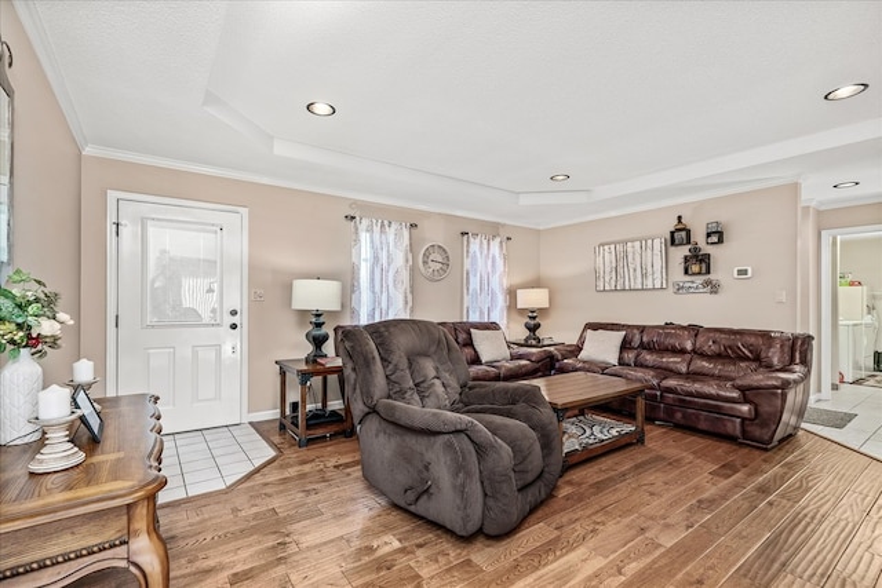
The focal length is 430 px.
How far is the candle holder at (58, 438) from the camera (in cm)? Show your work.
Endpoints: (79, 411), (29, 473)
True span ≈ 22.7 cm
Span in the image = √((79 - 29)² + (473 - 411)²) = 80 px
Depth = focal length × true span / span in the image = 430 × 22.7 / 80 = 122.0 cm
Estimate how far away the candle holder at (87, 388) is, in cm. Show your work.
Endpoints: (65, 382), (98, 382)
True span ≈ 14.6 cm
Span in the image = 98 - 65 = 33 px
Depth = focal length × true span / span in the image = 430 × 14.6 / 33 = 190.2 cm
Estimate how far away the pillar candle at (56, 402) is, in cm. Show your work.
Endpoints: (54, 384), (54, 419)
True span ≈ 10.1 cm
Span in the image = 419 - 384 = 35 px
Depth = focal length × true span / span in the image = 430 × 10.1 / 35 = 124.1 cm
